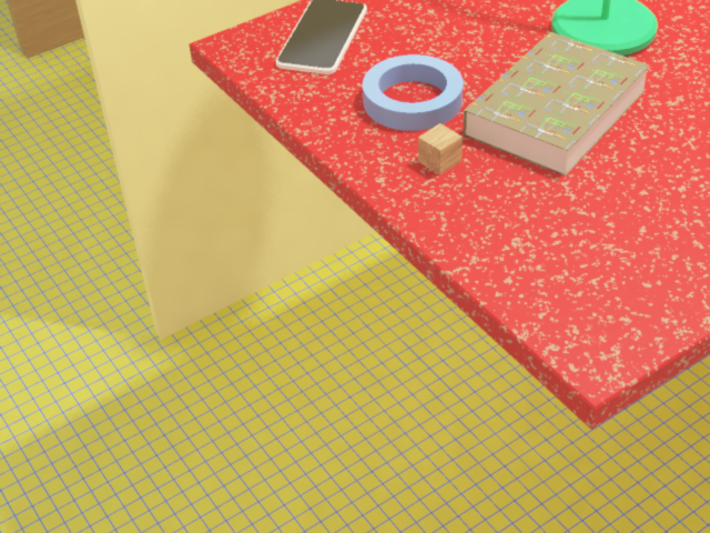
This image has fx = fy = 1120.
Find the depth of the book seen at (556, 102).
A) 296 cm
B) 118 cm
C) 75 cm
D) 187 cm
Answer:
B
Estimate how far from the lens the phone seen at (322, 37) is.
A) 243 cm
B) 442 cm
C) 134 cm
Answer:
C
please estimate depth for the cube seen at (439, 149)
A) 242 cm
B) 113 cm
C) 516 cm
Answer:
B
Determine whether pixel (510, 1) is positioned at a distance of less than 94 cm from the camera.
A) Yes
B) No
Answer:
B
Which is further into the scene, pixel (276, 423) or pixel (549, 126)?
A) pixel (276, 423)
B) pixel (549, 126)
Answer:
A
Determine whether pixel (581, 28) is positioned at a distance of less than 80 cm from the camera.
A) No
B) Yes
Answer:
A
